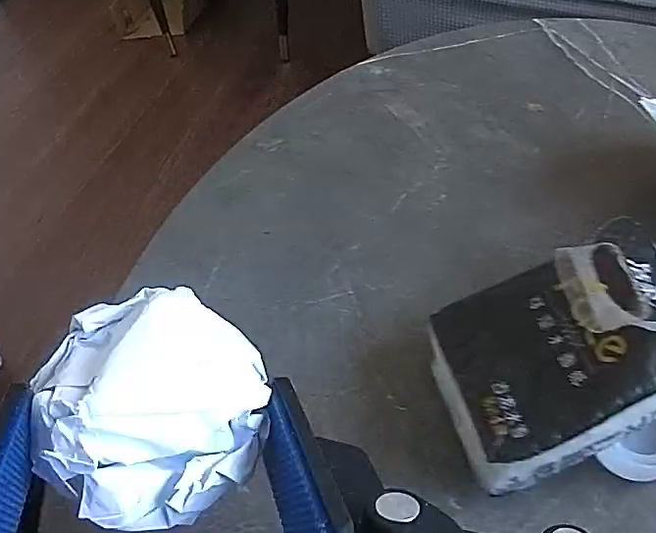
How far away does the spot at column 149, row 408 sit from the point where this was shot?
A) 2.4 inches
B) 4.0 inches
B
I need the actual distance from the spot at column 207, row 115 to the spot at column 328, row 223, not the on-screen one.
A) 41.1 inches
B) 21.4 inches
A
From the camera, how far is the spot at column 424, row 363?
A) 5.0 inches
B) 10.5 inches
C) 7.2 inches
C
For this image, determine the depth of the spot at column 330, row 488.
A) 3.5 inches
B) 5.9 inches
A
What distance is the spot at column 328, row 223 from the camera at?
A) 8.9 inches
B) 5.3 inches
A
In this picture, how far from the camera is the spot at column 83, row 392?
A) 2.6 inches
B) 1.0 inches
C) 1.6 inches
D) 4.0 inches
D
